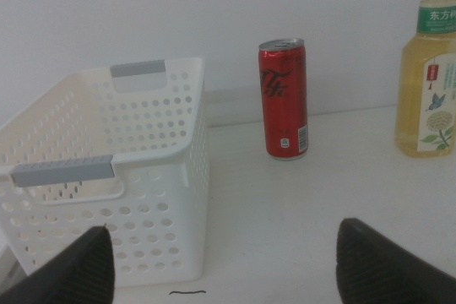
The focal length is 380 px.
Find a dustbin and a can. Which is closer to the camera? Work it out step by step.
Dustbin: pixel (89, 198), depth ≈ 27.1 cm
Can: pixel (283, 99), depth ≈ 45.4 cm
Depths: 27.1 < 45.4
Closer: dustbin
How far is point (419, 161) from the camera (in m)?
0.47
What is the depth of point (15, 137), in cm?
34.5
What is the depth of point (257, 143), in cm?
57.2
